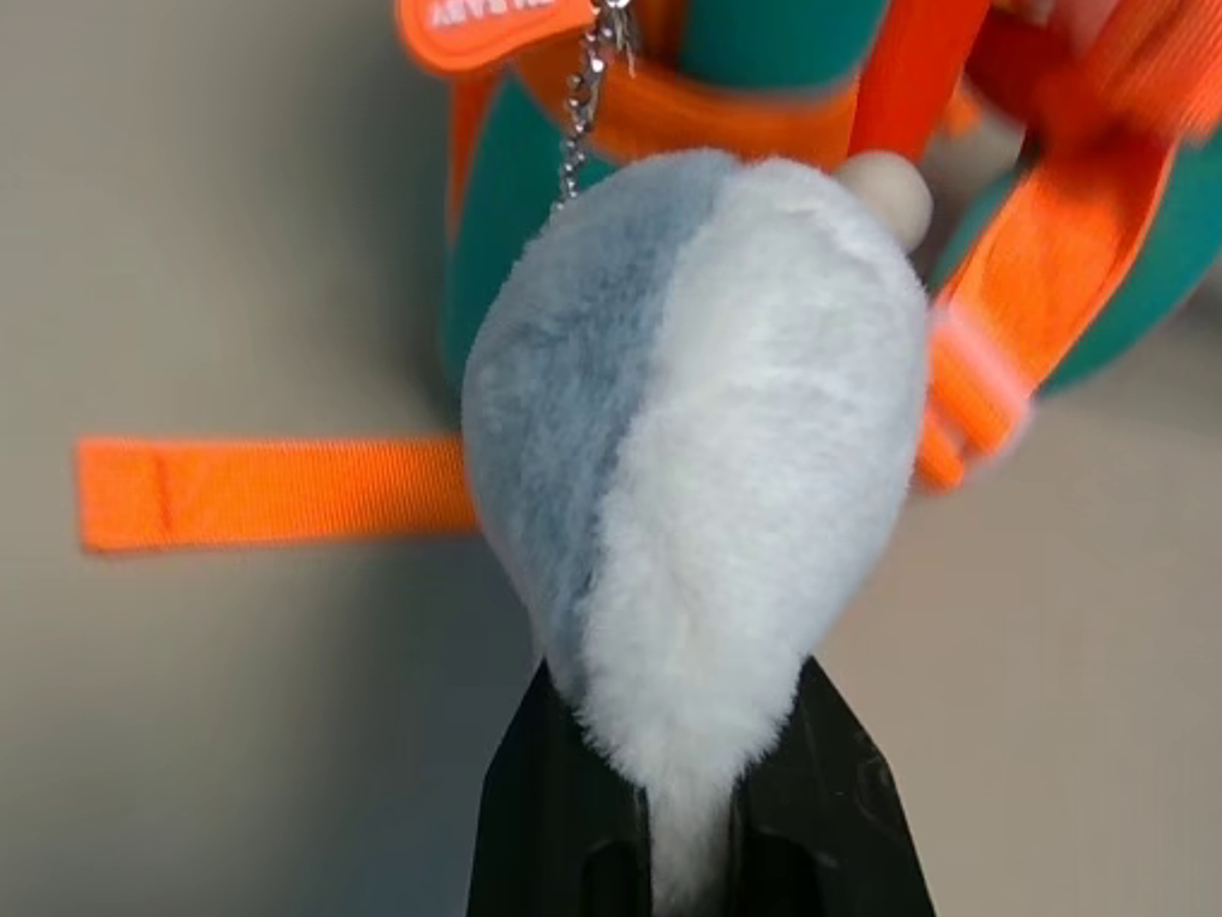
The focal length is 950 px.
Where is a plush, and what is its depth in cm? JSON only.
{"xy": [697, 373], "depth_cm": 8.7}
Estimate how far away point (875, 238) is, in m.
0.096
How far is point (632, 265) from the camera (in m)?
0.092
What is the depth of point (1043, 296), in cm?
17.0
